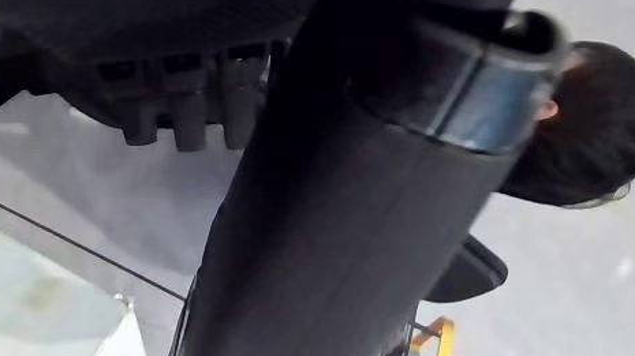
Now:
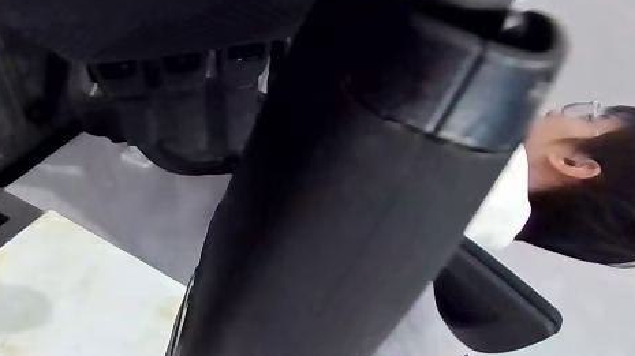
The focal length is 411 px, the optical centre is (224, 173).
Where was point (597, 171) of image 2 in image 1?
[554, 111]
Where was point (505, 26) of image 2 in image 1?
on the gripper
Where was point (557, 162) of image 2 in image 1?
hidden
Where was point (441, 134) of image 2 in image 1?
on the gripper
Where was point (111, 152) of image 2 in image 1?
[59, 108]
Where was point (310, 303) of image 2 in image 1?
on the gripper
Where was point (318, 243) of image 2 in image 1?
on the gripper
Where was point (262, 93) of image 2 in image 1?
on the gripper
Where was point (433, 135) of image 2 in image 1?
on the gripper
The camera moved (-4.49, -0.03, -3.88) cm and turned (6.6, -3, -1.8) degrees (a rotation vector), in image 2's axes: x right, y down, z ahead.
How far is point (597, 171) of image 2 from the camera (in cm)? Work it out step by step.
Match in image 1: (554, 111)
Lens distortion: small
Corrected for the turn = (554, 111) rotated by (-6.6, 3, 1.8) degrees = (589, 168)
Disparity in x = 589 - 597 = -8 px, too small to triangulate
Depth by eye ≈ 61.5 cm
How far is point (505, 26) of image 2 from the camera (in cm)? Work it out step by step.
Match in image 1: it moves with the camera, so can't triangulate
Depth by eye ≈ 4.5 cm
